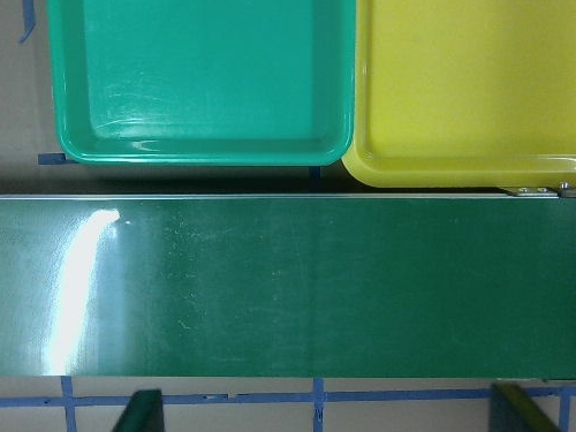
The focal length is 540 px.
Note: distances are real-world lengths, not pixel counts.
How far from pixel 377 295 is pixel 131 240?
20.0cm

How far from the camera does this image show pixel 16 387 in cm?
52.5

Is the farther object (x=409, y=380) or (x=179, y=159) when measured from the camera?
(x=409, y=380)

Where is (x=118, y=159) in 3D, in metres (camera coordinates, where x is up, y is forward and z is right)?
(0.048, 0.453, -0.144)

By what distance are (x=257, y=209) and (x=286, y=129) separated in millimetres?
88

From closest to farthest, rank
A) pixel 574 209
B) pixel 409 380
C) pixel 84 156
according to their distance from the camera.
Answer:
pixel 574 209 < pixel 84 156 < pixel 409 380

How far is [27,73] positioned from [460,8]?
37.7 centimetres

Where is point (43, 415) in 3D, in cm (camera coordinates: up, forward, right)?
(-19.7, 53.1, -24.2)

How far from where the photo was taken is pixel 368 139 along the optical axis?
468mm

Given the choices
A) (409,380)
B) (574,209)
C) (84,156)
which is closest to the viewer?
(574,209)

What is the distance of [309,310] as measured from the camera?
0.432m

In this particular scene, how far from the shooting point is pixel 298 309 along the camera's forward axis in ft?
1.418

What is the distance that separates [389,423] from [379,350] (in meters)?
0.133

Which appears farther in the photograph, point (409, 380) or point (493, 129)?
point (409, 380)

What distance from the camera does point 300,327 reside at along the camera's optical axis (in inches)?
17.13

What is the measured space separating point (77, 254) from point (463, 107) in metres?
0.346

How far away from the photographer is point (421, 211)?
415 millimetres

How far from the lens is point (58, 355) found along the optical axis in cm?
44.4

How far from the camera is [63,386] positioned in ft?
1.716

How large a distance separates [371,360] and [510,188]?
18.1cm

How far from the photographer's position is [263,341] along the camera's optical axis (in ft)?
1.436

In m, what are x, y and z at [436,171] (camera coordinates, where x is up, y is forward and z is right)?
(0.038, 0.451, 0.124)
